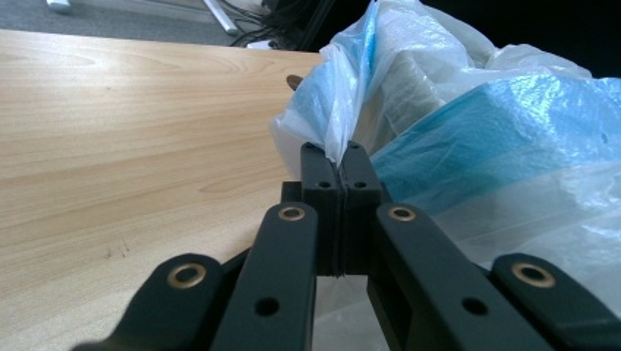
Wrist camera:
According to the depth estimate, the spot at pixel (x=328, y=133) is 11.6 cm from the camera.
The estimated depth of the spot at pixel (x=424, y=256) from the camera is 6.1 cm.
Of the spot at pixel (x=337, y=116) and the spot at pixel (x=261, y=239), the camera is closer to the spot at pixel (x=261, y=239).
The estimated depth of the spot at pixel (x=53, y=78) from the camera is 27.3 cm.
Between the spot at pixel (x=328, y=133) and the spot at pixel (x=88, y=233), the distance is 19.0 cm.
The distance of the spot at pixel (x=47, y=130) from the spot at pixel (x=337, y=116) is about 24.3 cm.
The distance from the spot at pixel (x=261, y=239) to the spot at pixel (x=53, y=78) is 31.2 cm.
